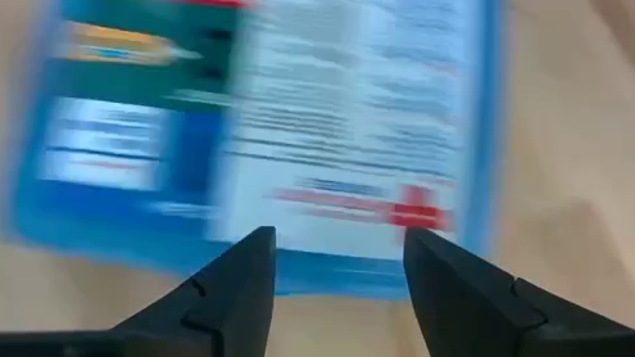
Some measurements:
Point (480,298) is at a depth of 7.0 centimetres.
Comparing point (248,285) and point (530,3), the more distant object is point (530,3).
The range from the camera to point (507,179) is 16.9 centimetres.
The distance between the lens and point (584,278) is 16.1 centimetres.
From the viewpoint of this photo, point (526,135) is 17.3 centimetres away.
